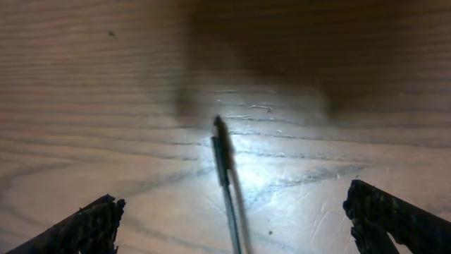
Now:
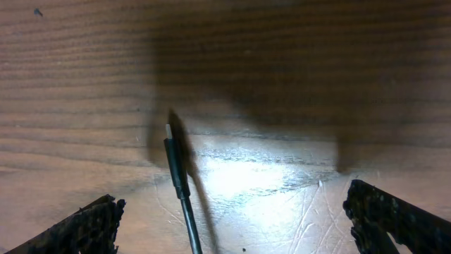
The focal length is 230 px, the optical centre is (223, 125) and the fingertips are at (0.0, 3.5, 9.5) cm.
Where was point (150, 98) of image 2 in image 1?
[199, 104]
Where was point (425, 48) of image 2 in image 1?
[426, 68]
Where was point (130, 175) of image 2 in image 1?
[176, 167]
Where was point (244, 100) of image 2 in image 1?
[277, 107]
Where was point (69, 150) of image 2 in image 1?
[125, 146]
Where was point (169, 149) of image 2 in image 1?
[216, 147]
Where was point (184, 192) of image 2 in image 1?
[225, 181]
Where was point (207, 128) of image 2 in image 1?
[245, 129]
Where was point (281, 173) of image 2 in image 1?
[305, 167]
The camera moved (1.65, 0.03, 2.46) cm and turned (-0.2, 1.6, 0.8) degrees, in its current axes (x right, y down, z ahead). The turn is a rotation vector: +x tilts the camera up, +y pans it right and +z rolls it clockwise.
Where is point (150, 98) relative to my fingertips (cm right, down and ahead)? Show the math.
Match in image 1: (199, 104)
Lens distortion: small
With the camera's turn undone = (199, 104) rotated by (0.2, -1.6, -0.8) degrees = (192, 104)
Disparity in x = 192 - 150 = 42 px
Pixels from centre = 192 - 223 = -31 px
Depth = (focal length * move right - pixels from centre * move ahead) / disparity = (230 * 1.65 - (-31) * 2.46) / 42 = (379.5 - (-76.26)) / 42 = 455.76 / 42 = 10.9 cm
Right of the camera = (x - centre x) * depth / focal length = (150 - 223) * 10.9 / 230 = -3.5 cm
Down from the camera = (y - centre y) * depth / focal length = (98 - 125) * 10.9 / 230 = -1.3 cm
From the fingertips = (right, down, depth) - fingertips = (-3.5, -1.3, 10.9) - (0.0, 3.5, 9.5) = (-3.5, -4.8, 1.4) cm
If I closed now, would that point be between the fingertips? no
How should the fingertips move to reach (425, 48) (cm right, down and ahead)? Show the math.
Match in image 1: (426, 68)
Lens distortion: small
With the camera's turn undone = (426, 68) rotated by (0.2, -1.6, -0.8) degrees = (414, 66)
Disparity in y = 66 - 48 = 18 px
Pixels from centre = 66 - 125 = -59 px
Depth = (focal length * move down - pixels from centre * move ahead) / disparity = (230 * 0.03 - (-59) * 2.46) / 18 = (6.9 - (-145.14)) / 18 = 152.04 / 18 = 8.4 cm
Right of the camera = (x - centre x) * depth / focal length = (425 - 223) * 8.4 / 230 = 7.4 cm
Down from the camera = (y - centre y) * depth / focal length = (48 - 125) * 8.4 / 230 = -2.8 cm
From the fingertips = (right, down, depth) - fingertips = (7.4, -2.8, 8.4) - (0.0, 3.5, 9.5) = (7.4, -6.3, -1.1) cm
If I closed now, would that point be between the fingertips? no
